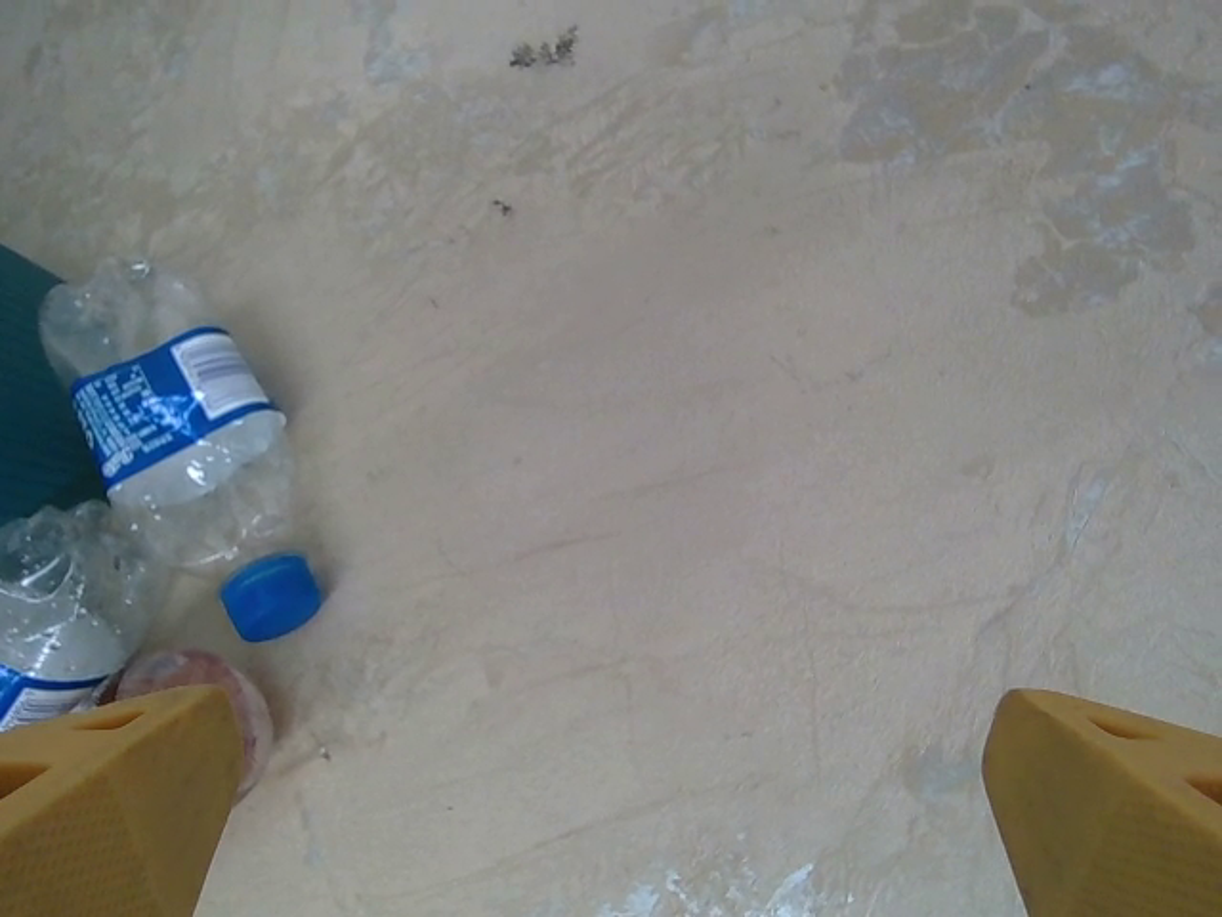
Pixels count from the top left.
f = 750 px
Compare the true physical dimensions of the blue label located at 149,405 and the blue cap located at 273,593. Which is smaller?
The blue cap.

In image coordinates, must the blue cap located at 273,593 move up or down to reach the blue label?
Up.

